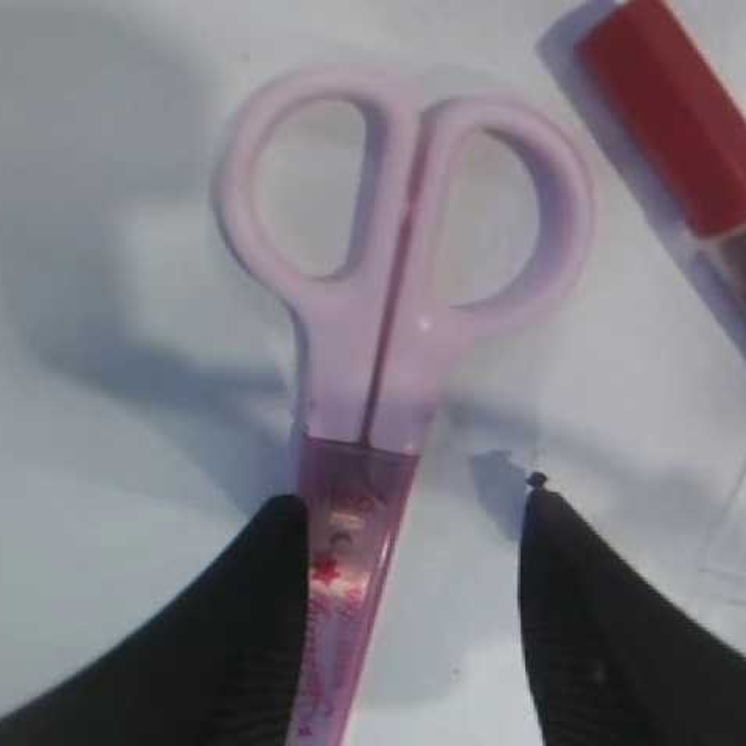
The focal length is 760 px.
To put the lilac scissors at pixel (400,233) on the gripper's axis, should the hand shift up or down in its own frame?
Up.

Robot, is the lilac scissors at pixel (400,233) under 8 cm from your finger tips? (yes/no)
Yes.

